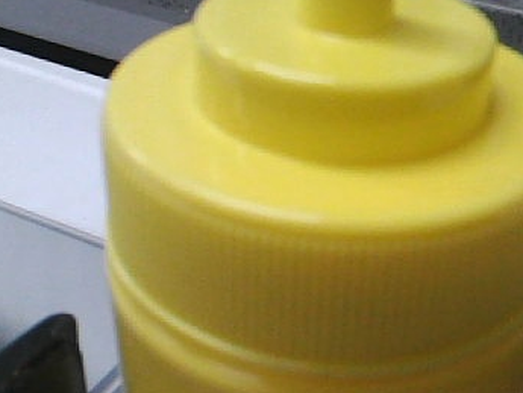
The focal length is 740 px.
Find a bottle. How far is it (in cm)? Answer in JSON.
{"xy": [341, 169], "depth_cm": 7.9}
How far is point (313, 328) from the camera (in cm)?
7.8
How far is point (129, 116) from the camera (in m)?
0.088
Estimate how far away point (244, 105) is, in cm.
8.0
